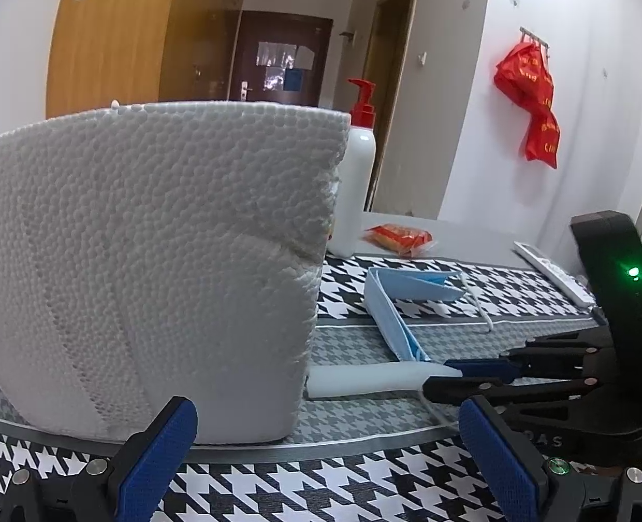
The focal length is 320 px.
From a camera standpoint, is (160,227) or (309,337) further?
(309,337)

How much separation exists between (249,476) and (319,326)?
0.445 ft

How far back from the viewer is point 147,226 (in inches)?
3.27

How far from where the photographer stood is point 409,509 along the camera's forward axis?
0.123 meters

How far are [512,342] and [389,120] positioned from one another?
6.646ft

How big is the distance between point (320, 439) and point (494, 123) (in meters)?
1.506

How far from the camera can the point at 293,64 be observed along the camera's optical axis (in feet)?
10.357

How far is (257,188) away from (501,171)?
5.200 feet

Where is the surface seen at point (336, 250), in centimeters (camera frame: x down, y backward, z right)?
(-1.2, -35.8, 1.8)

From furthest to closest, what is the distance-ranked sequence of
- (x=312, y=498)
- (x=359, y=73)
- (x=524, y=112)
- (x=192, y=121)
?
1. (x=359, y=73)
2. (x=524, y=112)
3. (x=312, y=498)
4. (x=192, y=121)

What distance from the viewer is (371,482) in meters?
0.137

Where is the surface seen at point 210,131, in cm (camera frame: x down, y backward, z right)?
(-3.5, -7.6, -2.9)

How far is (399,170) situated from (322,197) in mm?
1851

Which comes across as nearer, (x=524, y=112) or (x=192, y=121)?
(x=192, y=121)

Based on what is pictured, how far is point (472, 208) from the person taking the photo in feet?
4.622

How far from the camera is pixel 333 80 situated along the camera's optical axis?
130.73 inches

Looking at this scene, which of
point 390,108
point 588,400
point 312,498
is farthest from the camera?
point 390,108

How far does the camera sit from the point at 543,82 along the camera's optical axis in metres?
0.996

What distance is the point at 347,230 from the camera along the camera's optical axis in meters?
0.347

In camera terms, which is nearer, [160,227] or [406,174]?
[160,227]

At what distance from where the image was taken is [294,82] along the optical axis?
3.269 metres

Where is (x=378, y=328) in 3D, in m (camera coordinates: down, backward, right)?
(0.056, -0.258, 0.048)

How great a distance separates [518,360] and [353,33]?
3590mm
